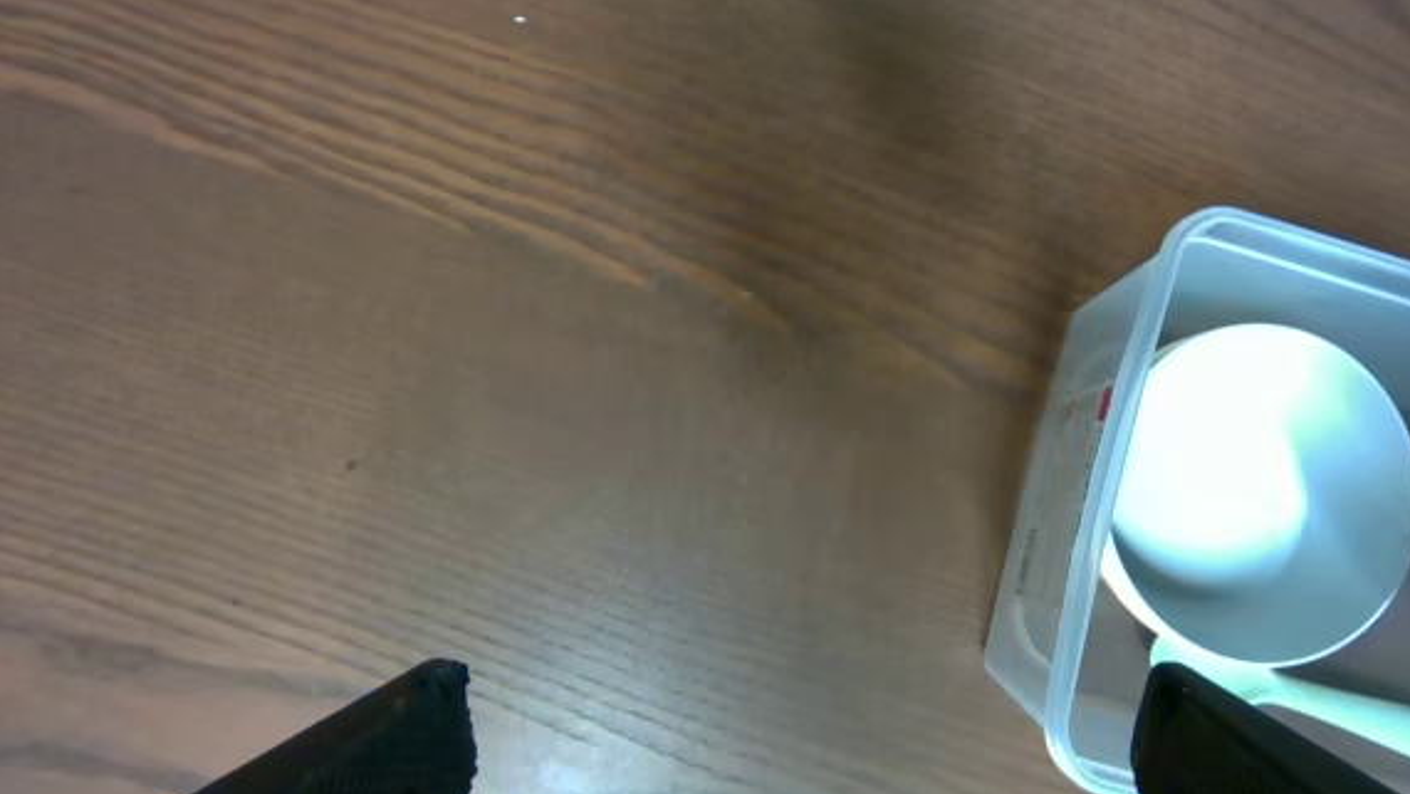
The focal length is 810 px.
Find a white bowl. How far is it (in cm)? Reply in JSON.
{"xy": [1267, 495], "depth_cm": 32.3}
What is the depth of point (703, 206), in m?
0.334
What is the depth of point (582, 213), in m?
0.329
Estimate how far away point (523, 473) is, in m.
0.319
